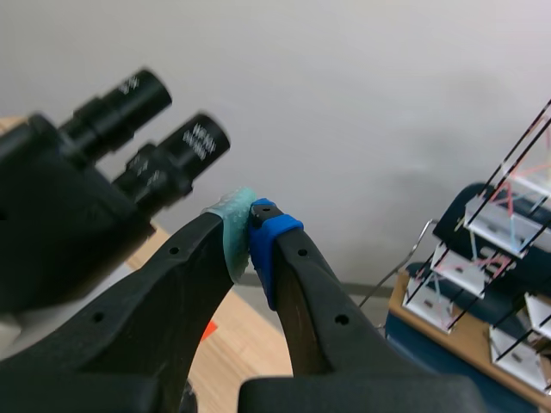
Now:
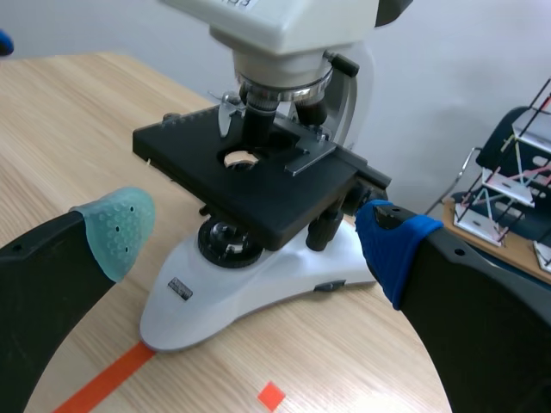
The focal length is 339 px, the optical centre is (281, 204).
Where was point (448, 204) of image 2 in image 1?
[402, 277]
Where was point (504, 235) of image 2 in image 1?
[457, 320]
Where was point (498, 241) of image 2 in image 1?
[449, 328]
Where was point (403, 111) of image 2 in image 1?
[361, 173]
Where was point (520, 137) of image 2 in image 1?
[469, 224]
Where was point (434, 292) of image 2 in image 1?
on the gripper
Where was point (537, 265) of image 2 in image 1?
[488, 358]
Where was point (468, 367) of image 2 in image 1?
on the gripper
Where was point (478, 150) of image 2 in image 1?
[434, 223]
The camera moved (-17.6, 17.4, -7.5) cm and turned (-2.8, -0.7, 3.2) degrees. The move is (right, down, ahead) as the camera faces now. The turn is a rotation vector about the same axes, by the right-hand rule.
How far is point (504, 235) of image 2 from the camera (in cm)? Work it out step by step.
In image 1: (457, 320)
Lens distortion: small
With the camera's turn undone = (457, 320) rotated by (2.8, 0.7, -3.2) degrees = (465, 293)
Parallax in y = 293 - 235 = 58 px
Pixels from centre = 293 - 204 = 89 px
Depth = (focal length * move down - pixels from centre * move ahead) / parallax = (339 * 17.4 - 89 * (-7.5)) / 58 = (5898.6 - (-667.5)) / 58 = 6566.1 / 58 = 113.2 cm
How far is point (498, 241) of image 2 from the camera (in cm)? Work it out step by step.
In image 1: (449, 328)
Lens distortion: small
With the camera's turn undone = (449, 328) rotated by (2.8, 0.7, -3.2) degrees = (458, 301)
Parallax in y = 301 - 241 = 60 px
Pixels from centre = 301 - 204 = 97 px
Depth = (focal length * move down - pixels from centre * move ahead) / parallax = (339 * 17.4 - 97 * (-7.5)) / 60 = (5898.6 - (-727.5)) / 60 = 6626.1 / 60 = 110.4 cm
